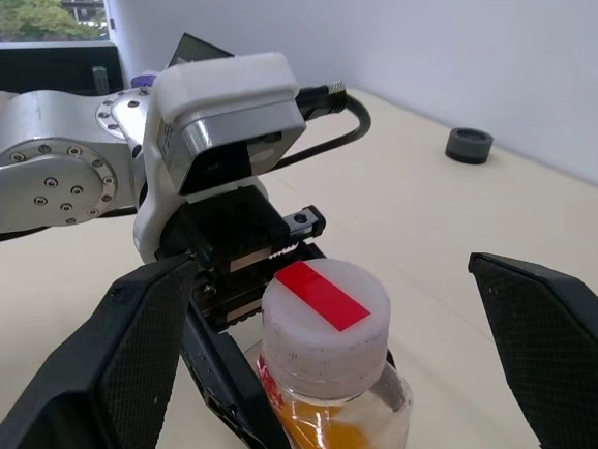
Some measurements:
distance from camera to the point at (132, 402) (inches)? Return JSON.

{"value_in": 2.5}

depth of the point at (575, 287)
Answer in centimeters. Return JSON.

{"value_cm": 7.5}

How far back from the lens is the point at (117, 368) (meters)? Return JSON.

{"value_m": 0.060}

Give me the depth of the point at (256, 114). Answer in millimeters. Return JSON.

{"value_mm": 123}

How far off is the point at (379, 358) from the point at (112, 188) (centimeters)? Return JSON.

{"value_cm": 16.3}

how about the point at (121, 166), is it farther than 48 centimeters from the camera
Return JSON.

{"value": false}

